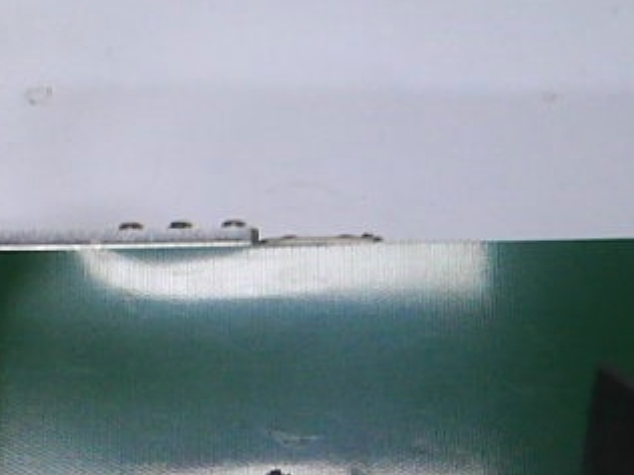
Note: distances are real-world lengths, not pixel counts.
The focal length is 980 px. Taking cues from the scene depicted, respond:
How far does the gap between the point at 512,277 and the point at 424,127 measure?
99 millimetres

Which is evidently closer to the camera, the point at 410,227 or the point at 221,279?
the point at 221,279

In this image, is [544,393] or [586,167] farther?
[586,167]

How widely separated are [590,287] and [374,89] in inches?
4.77

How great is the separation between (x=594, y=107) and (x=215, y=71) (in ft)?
0.442

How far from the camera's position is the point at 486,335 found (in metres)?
0.258

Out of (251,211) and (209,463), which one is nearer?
(209,463)

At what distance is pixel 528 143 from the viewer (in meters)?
0.348

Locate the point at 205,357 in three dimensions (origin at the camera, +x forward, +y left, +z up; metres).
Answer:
(0.251, 0.029, -0.031)

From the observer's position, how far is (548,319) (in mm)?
260

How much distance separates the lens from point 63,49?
346mm

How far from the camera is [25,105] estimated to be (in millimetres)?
339

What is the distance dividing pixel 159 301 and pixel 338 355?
4.8 centimetres

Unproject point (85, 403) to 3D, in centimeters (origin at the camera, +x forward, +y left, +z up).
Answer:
(24.6, 5.8, -4.2)

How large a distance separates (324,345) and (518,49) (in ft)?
0.520

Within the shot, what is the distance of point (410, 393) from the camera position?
25.3 cm

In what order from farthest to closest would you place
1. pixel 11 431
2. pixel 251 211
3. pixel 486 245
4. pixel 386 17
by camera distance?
pixel 386 17 > pixel 251 211 > pixel 486 245 > pixel 11 431

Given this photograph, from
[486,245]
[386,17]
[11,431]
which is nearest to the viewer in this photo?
[11,431]

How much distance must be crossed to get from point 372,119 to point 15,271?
146 millimetres

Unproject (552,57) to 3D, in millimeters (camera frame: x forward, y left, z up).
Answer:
(359, -85, 65)

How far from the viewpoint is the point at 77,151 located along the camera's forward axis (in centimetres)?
33.5

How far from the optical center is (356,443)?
0.815ft

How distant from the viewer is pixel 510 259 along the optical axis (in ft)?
0.864
